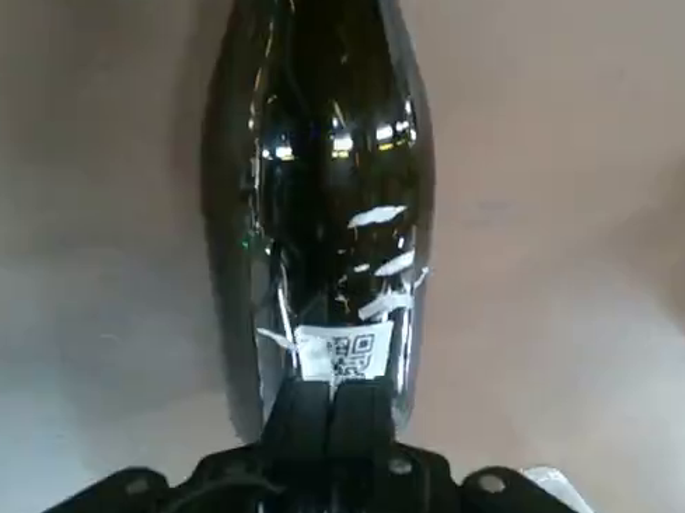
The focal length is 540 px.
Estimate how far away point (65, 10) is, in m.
0.177
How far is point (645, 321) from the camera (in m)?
0.417
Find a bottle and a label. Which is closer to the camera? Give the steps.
Bottle: pixel (317, 166), depth ≈ 16.1 cm
Label: pixel (348, 352), depth ≈ 18.6 cm
Compare the depths: 16.1 < 18.6
Answer: bottle
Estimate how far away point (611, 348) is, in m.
0.416
